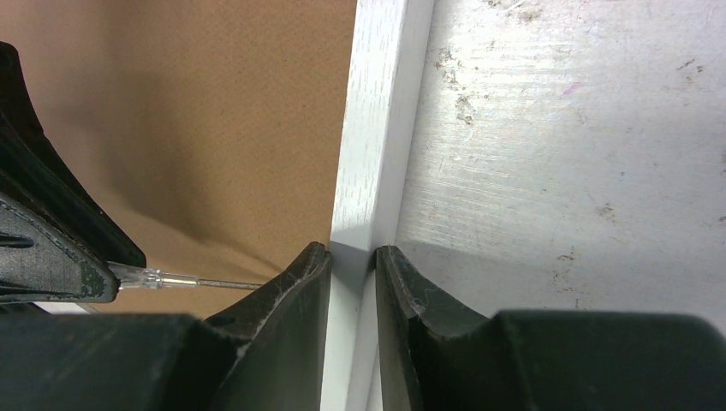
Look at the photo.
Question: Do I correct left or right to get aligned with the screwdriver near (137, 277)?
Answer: left

